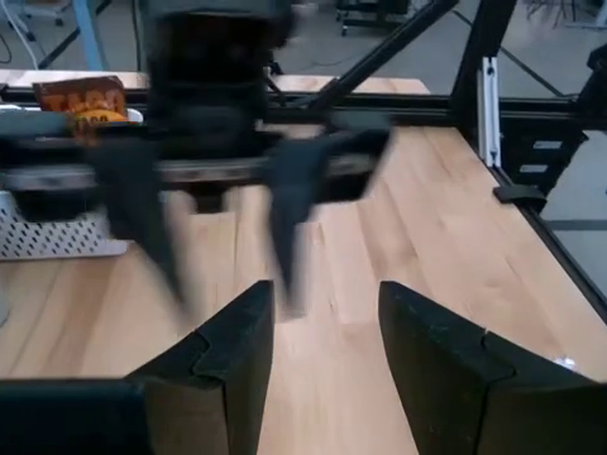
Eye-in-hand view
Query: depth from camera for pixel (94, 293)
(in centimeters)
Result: 35.3
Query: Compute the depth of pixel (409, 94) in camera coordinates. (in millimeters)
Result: 677
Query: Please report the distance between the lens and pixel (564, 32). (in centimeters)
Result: 380.9
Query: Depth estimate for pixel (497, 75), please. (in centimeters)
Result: 58.0
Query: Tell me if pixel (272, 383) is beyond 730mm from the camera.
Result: no
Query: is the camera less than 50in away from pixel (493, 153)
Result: yes
